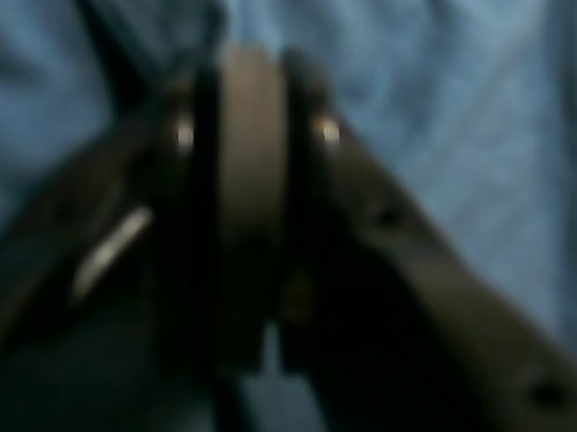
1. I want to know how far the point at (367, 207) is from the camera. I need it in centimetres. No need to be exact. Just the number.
9
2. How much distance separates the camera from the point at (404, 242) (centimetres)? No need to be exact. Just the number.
8
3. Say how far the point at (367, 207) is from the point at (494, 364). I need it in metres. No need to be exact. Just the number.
0.03
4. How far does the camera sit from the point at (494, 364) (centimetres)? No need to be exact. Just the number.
7
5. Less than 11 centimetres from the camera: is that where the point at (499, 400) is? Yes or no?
yes
